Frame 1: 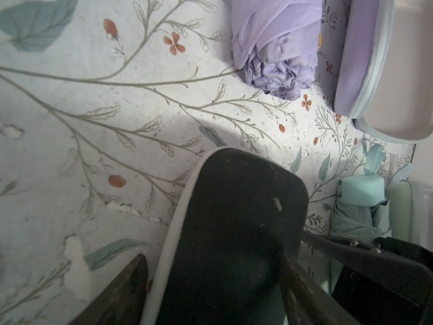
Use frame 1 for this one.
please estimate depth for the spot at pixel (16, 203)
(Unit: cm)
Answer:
about 7.3 cm
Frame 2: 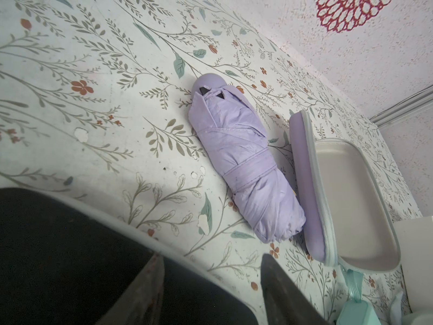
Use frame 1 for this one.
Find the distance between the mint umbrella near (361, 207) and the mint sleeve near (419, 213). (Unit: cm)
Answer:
about 10.2 cm
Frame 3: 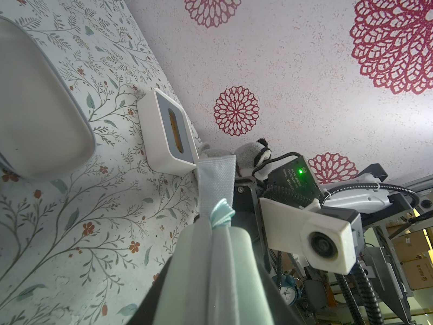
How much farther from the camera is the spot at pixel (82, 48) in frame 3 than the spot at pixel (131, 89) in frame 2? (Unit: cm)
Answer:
19.2 cm
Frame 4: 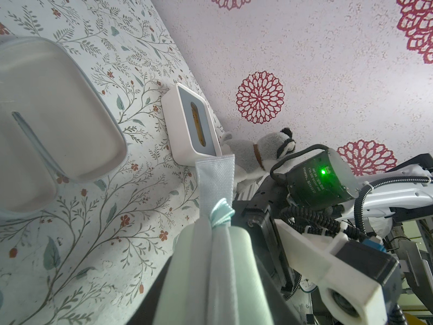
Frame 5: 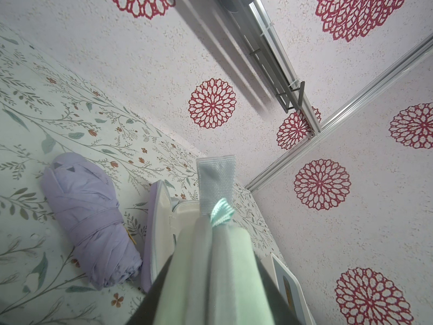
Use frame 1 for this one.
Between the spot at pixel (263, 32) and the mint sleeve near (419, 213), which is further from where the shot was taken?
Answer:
the mint sleeve near (419, 213)
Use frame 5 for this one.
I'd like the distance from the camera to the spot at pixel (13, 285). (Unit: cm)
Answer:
about 15.8 cm
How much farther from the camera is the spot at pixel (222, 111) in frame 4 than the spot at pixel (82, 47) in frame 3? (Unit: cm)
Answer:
36.5 cm
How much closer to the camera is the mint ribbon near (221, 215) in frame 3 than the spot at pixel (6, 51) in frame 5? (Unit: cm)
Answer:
20.4 cm
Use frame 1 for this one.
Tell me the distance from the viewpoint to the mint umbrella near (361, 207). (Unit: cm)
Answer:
about 17.9 cm
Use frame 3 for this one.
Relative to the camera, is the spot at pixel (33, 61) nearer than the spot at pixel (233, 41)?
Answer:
yes
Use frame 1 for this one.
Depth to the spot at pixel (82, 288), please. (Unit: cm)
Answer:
about 8.3 cm
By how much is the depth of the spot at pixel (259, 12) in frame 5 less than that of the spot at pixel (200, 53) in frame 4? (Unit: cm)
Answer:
23.1 cm
